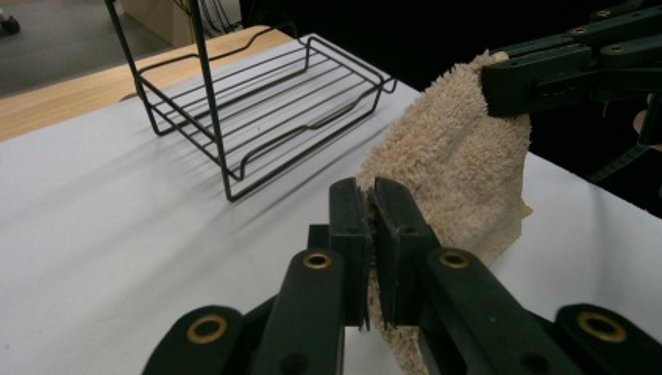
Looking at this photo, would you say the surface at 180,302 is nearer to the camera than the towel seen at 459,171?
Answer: no
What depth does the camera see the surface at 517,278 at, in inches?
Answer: About 10.2 in from the camera.
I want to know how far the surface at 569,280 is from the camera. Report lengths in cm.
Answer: 26.3 cm from the camera.
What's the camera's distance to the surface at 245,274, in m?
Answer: Depth: 0.233 m.
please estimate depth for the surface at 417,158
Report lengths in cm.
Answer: Looks like 12.7 cm.
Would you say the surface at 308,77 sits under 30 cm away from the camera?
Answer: no
